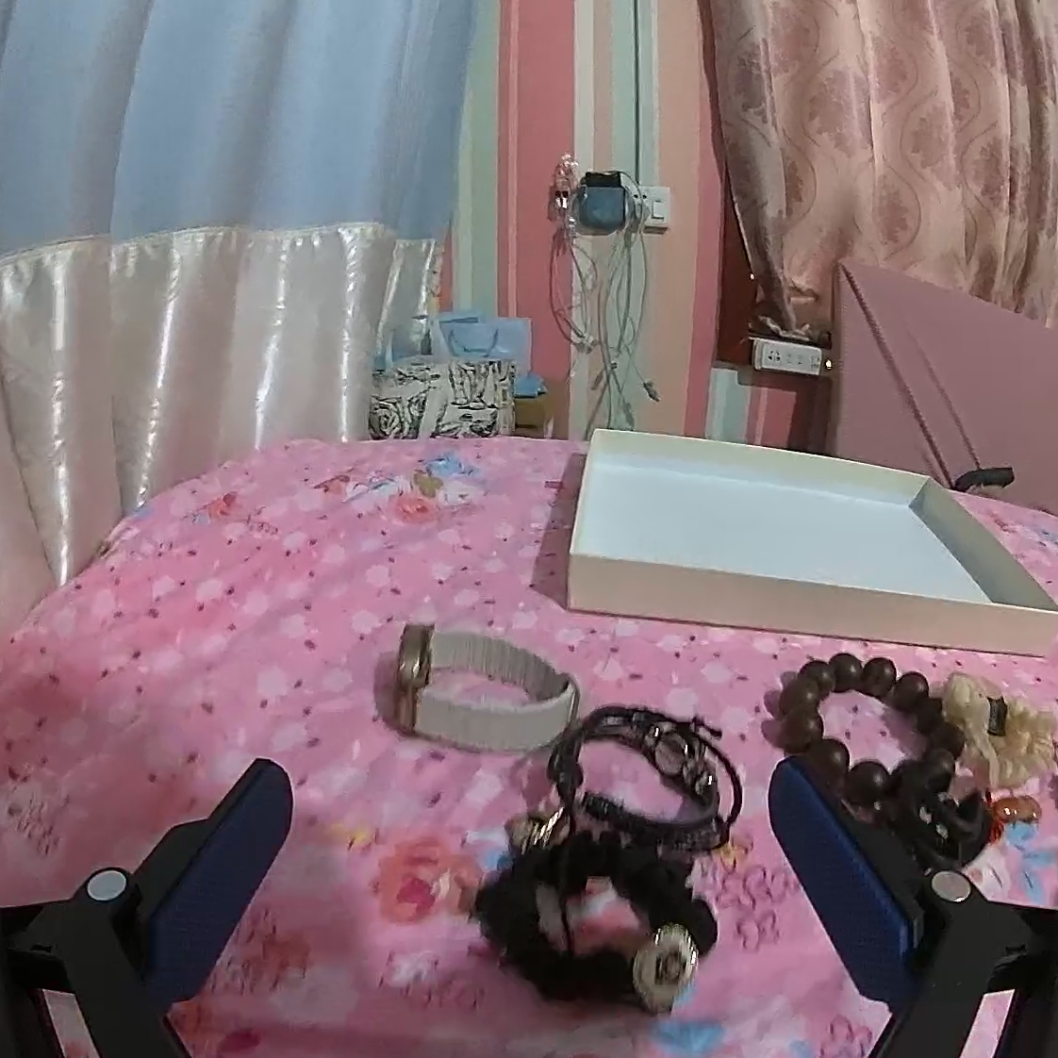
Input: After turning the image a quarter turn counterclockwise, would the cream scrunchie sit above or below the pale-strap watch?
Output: Above.
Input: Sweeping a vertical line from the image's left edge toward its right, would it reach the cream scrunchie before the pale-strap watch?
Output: No.
